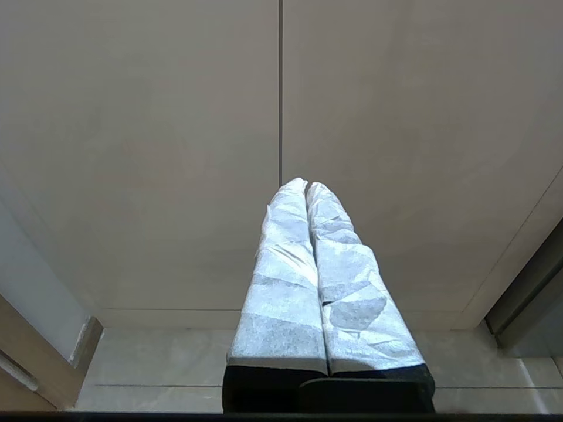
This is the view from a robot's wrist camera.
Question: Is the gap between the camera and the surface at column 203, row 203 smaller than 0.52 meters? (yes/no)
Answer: no

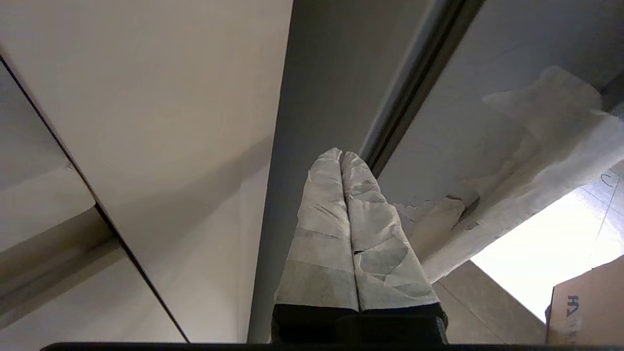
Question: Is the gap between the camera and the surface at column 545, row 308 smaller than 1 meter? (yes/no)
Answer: no

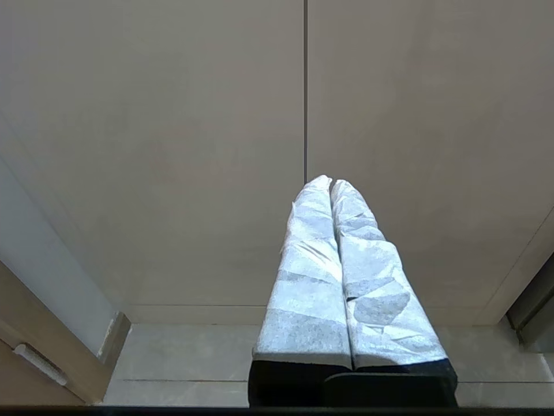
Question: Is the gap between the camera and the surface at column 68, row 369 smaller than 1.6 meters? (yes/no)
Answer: yes

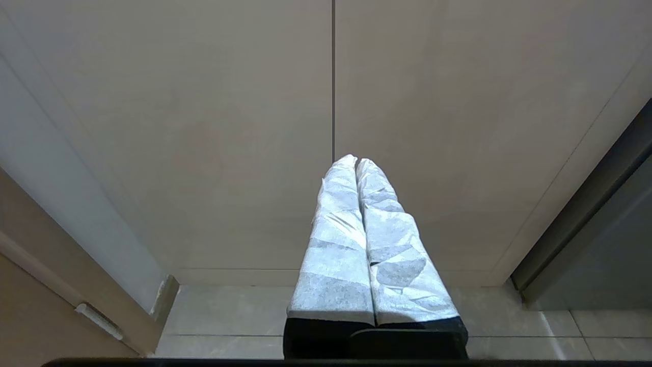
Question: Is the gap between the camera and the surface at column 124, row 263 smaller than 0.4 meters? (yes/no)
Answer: no

